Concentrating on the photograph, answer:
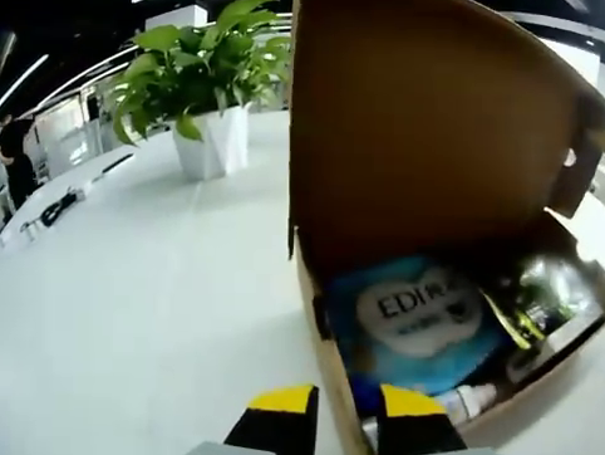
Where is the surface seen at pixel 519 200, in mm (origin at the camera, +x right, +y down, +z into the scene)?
(205, -34, 193)

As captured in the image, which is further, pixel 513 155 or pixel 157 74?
pixel 157 74

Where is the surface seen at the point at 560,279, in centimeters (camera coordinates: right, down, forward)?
(24.5, 4.2, 16.0)

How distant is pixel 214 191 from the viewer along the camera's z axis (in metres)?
0.44

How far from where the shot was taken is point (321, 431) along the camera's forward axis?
14.7cm

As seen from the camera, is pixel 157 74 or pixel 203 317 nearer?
pixel 203 317

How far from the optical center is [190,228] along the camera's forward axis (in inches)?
13.96

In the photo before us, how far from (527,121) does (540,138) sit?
0.03 metres

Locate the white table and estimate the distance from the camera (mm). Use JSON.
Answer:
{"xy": [121, 311], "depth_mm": 240}

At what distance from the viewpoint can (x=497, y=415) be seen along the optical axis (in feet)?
0.42

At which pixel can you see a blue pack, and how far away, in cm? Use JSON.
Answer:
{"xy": [417, 323], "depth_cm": 17.1}

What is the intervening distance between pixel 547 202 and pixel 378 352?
0.26 metres

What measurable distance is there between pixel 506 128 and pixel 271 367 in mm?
262

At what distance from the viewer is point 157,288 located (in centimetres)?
26.7

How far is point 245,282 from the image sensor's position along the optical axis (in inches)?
10.62

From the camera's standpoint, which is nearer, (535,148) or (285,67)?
(535,148)

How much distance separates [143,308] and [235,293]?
0.11 metres

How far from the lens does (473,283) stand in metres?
0.19

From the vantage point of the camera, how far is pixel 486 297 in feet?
0.55
